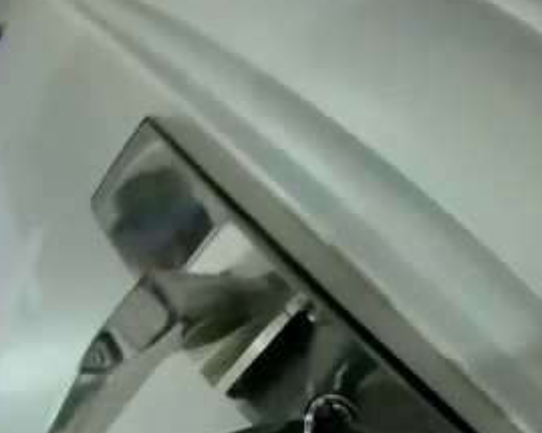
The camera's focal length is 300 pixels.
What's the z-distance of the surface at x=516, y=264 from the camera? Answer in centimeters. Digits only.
6.9

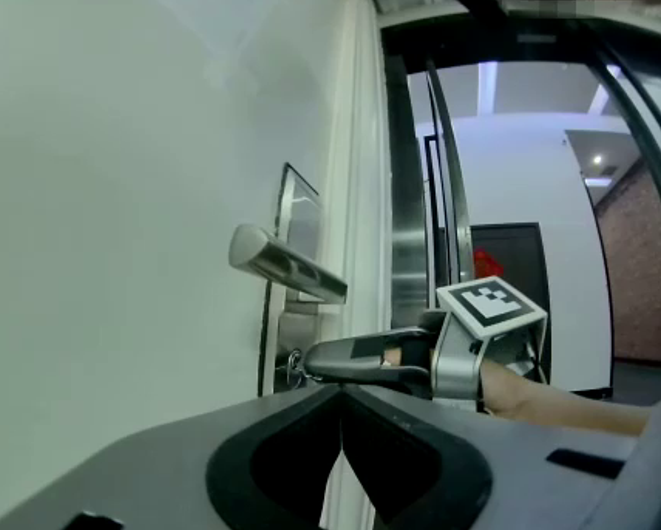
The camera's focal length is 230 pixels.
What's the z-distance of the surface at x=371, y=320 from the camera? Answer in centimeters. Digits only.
31.2

